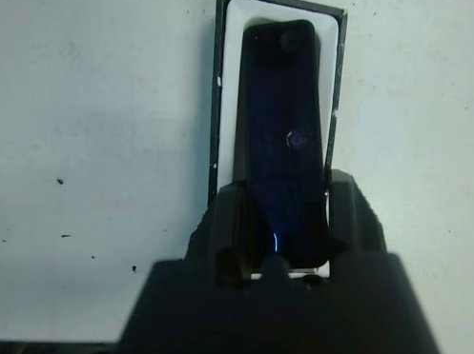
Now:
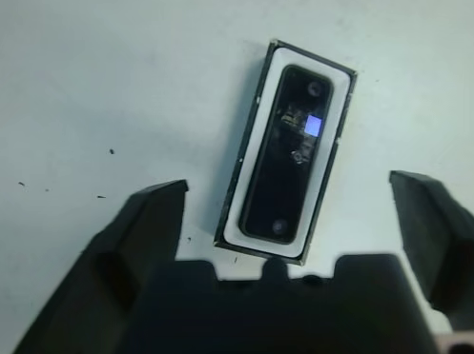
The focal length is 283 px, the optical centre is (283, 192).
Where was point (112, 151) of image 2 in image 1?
[59, 181]
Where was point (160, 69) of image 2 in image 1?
[86, 63]
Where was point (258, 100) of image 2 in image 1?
[220, 81]
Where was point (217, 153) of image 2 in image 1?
[188, 155]
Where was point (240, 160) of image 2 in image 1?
[214, 166]
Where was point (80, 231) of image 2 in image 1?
[55, 278]
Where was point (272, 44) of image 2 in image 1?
out of view
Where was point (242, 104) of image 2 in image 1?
[203, 86]
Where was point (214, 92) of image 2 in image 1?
[163, 78]
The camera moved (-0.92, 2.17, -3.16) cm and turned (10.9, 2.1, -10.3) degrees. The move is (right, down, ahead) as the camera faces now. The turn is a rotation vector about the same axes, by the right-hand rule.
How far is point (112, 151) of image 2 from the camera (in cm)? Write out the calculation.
Same point in image 1: (59, 181)
Lens distortion: small
Without the rotation = (59, 181) rotated by (-10.9, -2.1, 10.3) degrees = (43, 193)
Shift in x = 43 - 112 = -69 px
Pixels from centre = 43 - 283 = -240 px
Depth = (focal length * move right - pixels from centre * move ahead) / shift = (283 * (-0.92) - (-240) * (-3.16)) / (-69) = (-260.36 - 758.4) / (-69) = -1018.76 / (-69) = 14.8 cm
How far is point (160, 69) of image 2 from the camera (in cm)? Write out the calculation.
Same point in image 1: (86, 63)
Lens distortion: small
Without the rotation = (86, 63) rotated by (-10.9, -2.1, 10.3) degrees = (106, 90)
Shift in x = 106 - 160 = -54 px
Pixels from centre = 106 - 283 = -177 px
Depth = (focal length * move right - pixels from centre * move ahead) / shift = (283 * (-0.92) - (-177) * (-3.16)) / (-54) = (-260.36 - 559.32) / (-54) = -819.68 / (-54) = 15.2 cm
